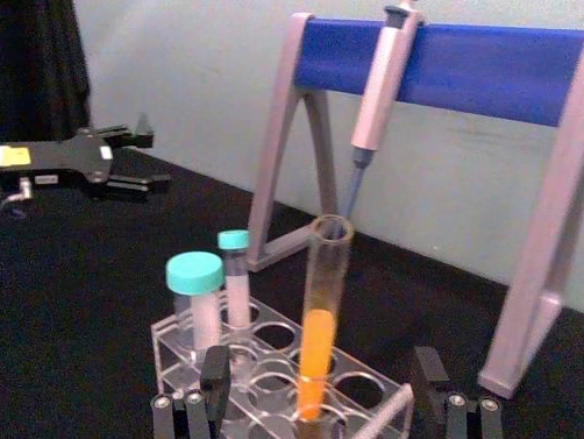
How long would a straight line from the tube at x=320, y=320 to pixel x=111, y=227 be in inches?
17.8 inches
What distance is the tube at x=320, y=320 from the camera at in inches?
9.7 inches
what is distance between pixel x=556, y=124 and the rack at x=194, y=345
Give it in inches.
11.6 inches
Between the rack at x=194, y=345 and pixel x=111, y=227, which is at greater depth?
pixel x=111, y=227
How far away from the viewer does pixel x=38, y=301 sit in inches?
18.1 inches
Quick check: how far is pixel x=38, y=301 from pixel x=260, y=249 in inches?
9.0 inches
